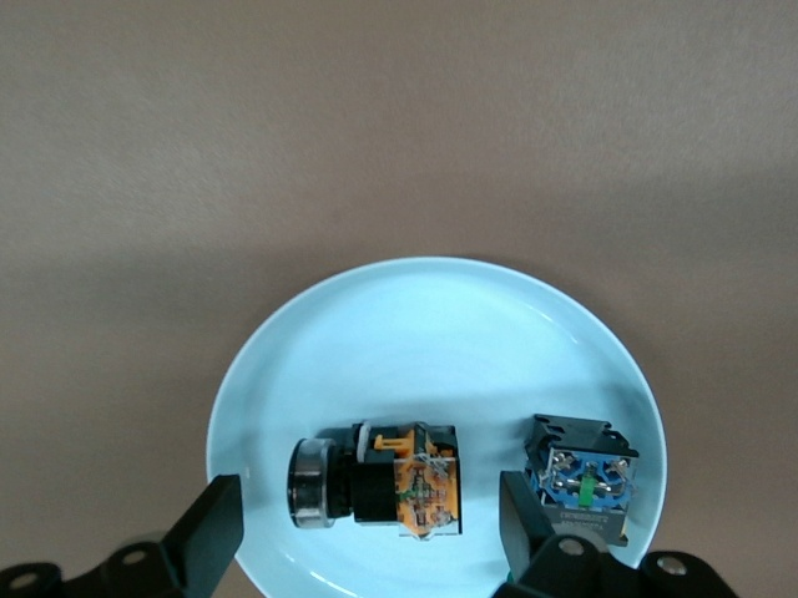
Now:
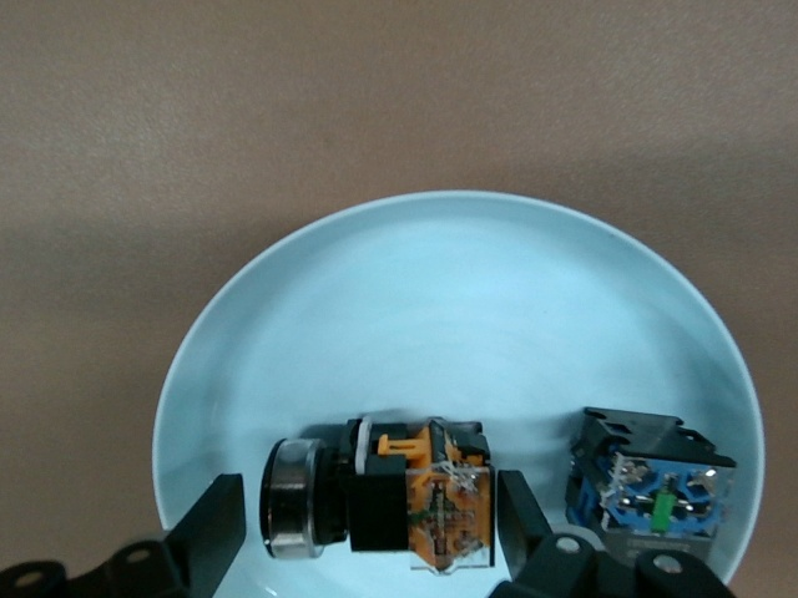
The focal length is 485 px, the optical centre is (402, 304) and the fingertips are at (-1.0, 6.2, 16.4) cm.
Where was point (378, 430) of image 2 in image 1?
[375, 431]
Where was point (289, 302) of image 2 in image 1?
[309, 333]
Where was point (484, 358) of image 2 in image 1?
[456, 376]
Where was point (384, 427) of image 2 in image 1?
[380, 429]
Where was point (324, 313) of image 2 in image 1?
[336, 342]
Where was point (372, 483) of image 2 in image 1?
[369, 470]
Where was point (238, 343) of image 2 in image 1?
[270, 365]
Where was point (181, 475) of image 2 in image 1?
[225, 461]
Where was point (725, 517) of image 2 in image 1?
[634, 495]
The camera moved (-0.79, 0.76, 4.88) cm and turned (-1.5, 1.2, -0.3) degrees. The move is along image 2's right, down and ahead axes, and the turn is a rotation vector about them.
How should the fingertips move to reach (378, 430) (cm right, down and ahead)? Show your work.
Match in image 1: (375, 431)
Lens distortion: small
Corrected for the turn = (375, 431) rotated by (1.5, -1.2, 0.3) degrees = (364, 418)
Shift in x = 364 - 378 = -14 px
Pixels from centre = 364 - 402 = -38 px
Depth = (focal length × move right - pixels from centre × move ahead) / shift = (485 × (-0.79) - (-38) × 4.88) / (-14) = (-383.15 - (-185.44)) / (-14) = -197.71 / (-14) = 14.1 cm
Right of the camera = (x - centre x) × depth / focal length = (378 - 402) × 14.1 / 485 = -0.7 cm
Down from the camera = (y - centre y) × depth / focal length = (430 - 304) × 14.1 / 485 = 3.7 cm
Offset = (right, down, depth) - fingertips = (-0.7, 3.7, 14.1) - (-1.0, 6.2, 16.4) = (0.3, -2.5, -2.3) cm
Between the fingers? no
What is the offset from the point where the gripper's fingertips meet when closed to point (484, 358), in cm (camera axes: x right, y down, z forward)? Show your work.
Match in image 1: (456, 376)
Lens distortion: small
Corrected for the turn = (456, 376) rotated by (1.5, -1.2, 0.3) degrees = (445, 363)
Shift in x = 445 - 484 = -39 px
Pixels from centre = 445 - 402 = 43 px
Depth = (focal length × move right - pixels from centre × move ahead) / shift = (485 × (-0.79) - 43 × 4.88) / (-39) = (-383.15 - 209.84) / (-39) = -592.99 / (-39) = 15.2 cm
Right of the camera = (x - centre x) × depth / focal length = (484 - 402) × 15.2 / 485 = 2.6 cm
Down from the camera = (y - centre y) × depth / focal length = (358 - 304) × 15.2 / 485 = 1.7 cm
Offset = (right, down, depth) - fingertips = (2.6, 1.7, 15.2) - (-1.0, 6.2, 16.4) = (3.6, -4.5, -1.2) cm
Between the fingers? no
